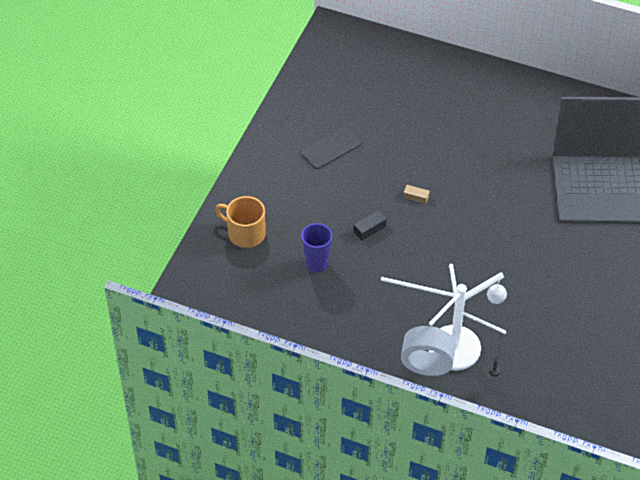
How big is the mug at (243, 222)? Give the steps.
Real size: about 11.6 cm
Edges: (236, 199), (252, 246)
Apparent size = sqrt((252 - 236)^2 + (246 - 199)^2) = 50 px
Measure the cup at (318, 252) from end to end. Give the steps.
Real size: about 11.3 cm
Edges: (315, 223), (321, 271)
Apparent size = sqrt((321 - 315)^2 + (271 - 223)^2) = 48 px
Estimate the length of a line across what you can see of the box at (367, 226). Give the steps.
Real size: about 7.7 cm
Edges: (356, 233), (383, 217)
Apparent size = sqrt((383 - 356)^2 + (233 - 217)^2) = 31 px
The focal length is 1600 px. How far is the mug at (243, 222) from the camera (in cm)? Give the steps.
Depth = focal length * real size / apparent size = 1600 * 11.6 / 50 = 371.2 cm
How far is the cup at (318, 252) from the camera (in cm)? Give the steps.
Depth = focal length * real size / apparent size = 1600 * 11.3 / 48 = 376.7 cm
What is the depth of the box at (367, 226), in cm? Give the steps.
Depth = focal length * real size / apparent size = 1600 * 7.7 / 31 = 397.4 cm
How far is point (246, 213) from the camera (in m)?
3.765
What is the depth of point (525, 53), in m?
4.065
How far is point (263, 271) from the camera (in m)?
3.688
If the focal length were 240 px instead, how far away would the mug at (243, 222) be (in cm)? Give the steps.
Depth = focal length * real size / apparent size = 240 * 11.6 / 50 = 55.7 cm
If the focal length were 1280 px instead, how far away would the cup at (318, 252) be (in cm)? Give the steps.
Depth = focal length * real size / apparent size = 1280 * 11.3 / 48 = 301.3 cm
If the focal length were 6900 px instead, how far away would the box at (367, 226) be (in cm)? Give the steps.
Depth = focal length * real size / apparent size = 6900 * 7.7 / 31 = 1713.9 cm
